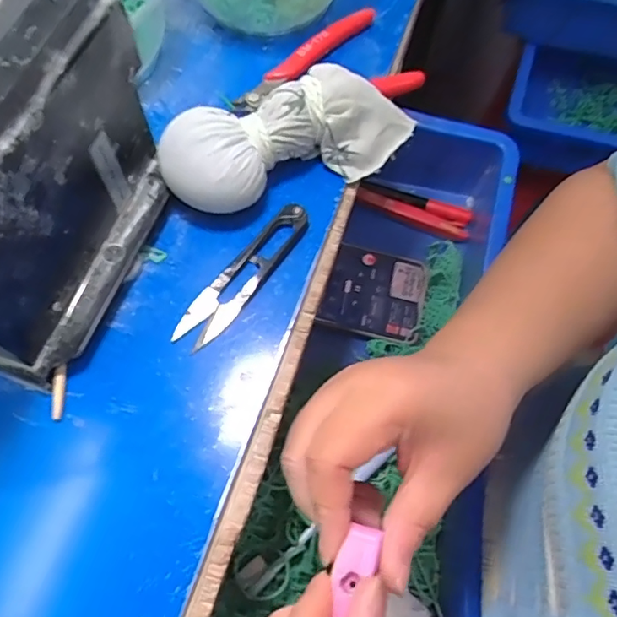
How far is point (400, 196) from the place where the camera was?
19.05 inches

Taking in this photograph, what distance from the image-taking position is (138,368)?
28.0 cm

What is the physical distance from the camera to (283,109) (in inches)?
11.81

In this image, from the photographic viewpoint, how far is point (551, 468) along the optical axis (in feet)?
0.886

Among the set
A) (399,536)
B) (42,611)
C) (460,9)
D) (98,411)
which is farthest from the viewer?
(460,9)

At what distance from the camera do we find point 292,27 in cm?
38.0

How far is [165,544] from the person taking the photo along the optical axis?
9.55 inches

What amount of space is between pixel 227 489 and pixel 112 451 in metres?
0.061

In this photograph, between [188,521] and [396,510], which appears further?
[188,521]

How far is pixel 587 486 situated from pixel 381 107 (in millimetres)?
232

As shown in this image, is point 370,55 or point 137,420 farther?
point 370,55

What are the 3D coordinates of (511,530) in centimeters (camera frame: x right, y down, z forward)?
(12.2, 13.5, 32.5)

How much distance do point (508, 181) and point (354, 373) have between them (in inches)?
10.34

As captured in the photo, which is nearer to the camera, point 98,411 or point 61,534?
point 61,534

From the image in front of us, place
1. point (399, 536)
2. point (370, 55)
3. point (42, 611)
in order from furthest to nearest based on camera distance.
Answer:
point (370, 55) → point (42, 611) → point (399, 536)

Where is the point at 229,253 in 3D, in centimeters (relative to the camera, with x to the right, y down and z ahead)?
(-4.6, -3.2, 30.9)

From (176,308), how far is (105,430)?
0.247 ft

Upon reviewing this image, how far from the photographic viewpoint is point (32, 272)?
9.47 inches

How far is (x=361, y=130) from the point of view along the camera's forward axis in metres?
0.322

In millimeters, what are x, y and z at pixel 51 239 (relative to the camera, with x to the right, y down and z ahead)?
(-121, -33, 248)

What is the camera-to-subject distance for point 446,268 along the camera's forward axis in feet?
1.500

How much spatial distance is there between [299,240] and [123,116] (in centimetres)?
11.4
